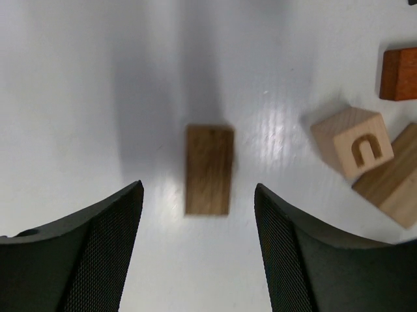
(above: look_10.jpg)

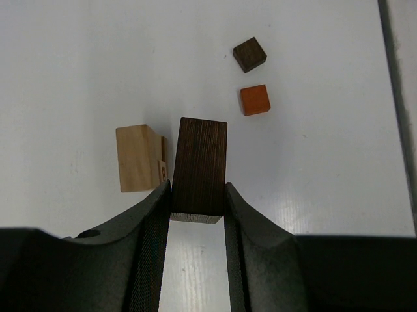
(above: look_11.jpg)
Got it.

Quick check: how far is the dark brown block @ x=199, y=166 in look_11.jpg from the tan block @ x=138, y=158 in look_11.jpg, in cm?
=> ~9.9 cm
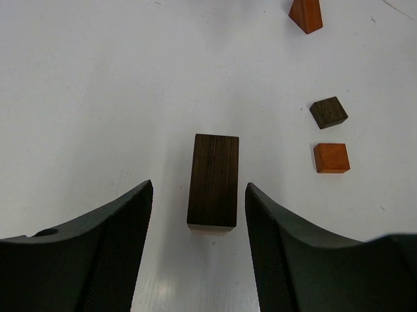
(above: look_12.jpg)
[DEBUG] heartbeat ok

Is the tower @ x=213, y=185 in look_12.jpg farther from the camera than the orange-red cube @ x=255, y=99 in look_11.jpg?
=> nope
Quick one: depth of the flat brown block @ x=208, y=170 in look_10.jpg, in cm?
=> ~15.9 cm
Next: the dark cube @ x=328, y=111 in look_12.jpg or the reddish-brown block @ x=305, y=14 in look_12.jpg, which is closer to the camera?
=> the dark cube
